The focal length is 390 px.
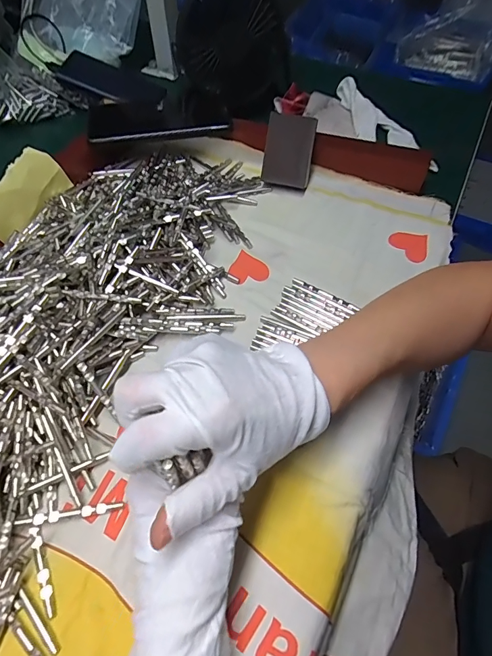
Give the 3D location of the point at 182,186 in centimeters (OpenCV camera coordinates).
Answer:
(-6.9, -15.3, 42.0)

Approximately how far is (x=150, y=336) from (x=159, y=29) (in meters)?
0.456

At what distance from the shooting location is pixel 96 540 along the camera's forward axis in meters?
0.259

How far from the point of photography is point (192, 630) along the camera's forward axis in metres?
0.183

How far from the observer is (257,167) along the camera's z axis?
0.457 m

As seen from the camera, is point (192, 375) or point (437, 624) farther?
point (437, 624)

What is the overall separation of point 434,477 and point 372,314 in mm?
256

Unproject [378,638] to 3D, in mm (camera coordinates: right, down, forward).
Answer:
(103, 243, 304)

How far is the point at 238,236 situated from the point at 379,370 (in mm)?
216

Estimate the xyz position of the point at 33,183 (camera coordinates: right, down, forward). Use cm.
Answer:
(-21.2, -14.4, 38.8)

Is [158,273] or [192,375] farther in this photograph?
[158,273]

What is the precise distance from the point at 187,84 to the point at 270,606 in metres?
0.533

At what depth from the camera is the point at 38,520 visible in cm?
25.9

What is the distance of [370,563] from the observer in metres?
0.318

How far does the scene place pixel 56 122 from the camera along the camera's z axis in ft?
1.755

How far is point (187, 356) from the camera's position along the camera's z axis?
20.5 centimetres

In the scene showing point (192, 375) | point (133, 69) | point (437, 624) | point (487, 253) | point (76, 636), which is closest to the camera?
point (192, 375)

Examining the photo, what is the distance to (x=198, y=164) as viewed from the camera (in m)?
0.468

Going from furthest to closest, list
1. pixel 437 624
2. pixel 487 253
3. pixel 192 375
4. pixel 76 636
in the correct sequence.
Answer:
pixel 487 253 → pixel 437 624 → pixel 76 636 → pixel 192 375

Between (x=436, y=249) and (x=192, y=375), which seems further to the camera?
(x=436, y=249)

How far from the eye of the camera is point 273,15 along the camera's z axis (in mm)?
454

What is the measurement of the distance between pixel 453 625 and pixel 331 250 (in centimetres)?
35.3

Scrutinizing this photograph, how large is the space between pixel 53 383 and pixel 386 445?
25.5 cm
